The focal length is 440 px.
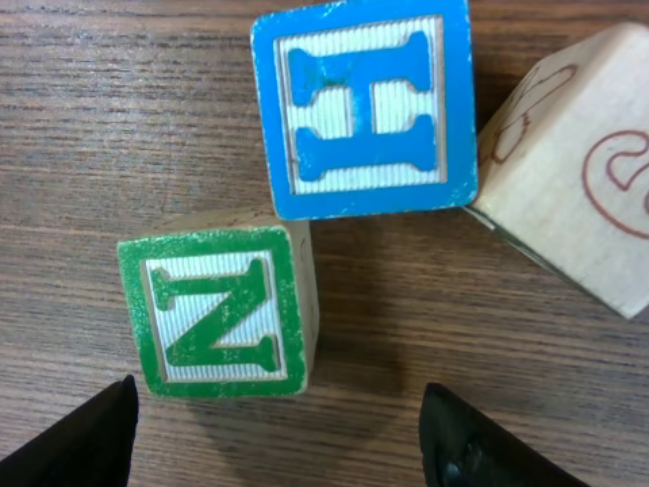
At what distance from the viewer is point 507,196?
0.07 meters

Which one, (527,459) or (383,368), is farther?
(383,368)

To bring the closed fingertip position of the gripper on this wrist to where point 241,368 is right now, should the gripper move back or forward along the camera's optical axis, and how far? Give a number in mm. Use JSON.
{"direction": "back", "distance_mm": 21}

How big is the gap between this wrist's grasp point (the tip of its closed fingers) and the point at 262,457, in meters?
0.03

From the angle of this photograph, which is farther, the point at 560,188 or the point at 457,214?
the point at 457,214

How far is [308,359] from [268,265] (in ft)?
0.06

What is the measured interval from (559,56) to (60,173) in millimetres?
106

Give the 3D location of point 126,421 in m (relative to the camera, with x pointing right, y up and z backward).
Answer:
(-0.040, -0.036, -0.085)

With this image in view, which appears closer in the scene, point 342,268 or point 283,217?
point 283,217

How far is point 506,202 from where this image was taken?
65 mm

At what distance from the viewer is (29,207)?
10.1cm

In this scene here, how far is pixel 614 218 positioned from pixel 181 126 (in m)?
0.08

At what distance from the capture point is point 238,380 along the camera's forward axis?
0.07 metres

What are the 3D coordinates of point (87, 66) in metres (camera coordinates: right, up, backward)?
(-0.053, 0.040, -0.093)

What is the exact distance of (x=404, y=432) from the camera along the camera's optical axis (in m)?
0.11

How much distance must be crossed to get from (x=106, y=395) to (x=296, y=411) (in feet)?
0.15

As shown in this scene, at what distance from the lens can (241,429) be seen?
0.364ft

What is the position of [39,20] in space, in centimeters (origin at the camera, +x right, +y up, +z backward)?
(-6.4, 5.0, -9.2)

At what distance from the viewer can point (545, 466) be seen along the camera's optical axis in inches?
2.52

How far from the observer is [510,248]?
0.10 m

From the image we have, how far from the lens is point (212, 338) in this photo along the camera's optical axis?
0.07 metres

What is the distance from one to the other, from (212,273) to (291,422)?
0.187ft

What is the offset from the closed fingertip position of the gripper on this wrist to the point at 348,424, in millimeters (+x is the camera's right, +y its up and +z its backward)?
(16, -10, -14)

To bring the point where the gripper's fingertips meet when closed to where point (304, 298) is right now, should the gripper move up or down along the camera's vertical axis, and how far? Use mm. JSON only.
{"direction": "up", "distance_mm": 25}

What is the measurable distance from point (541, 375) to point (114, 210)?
0.345ft
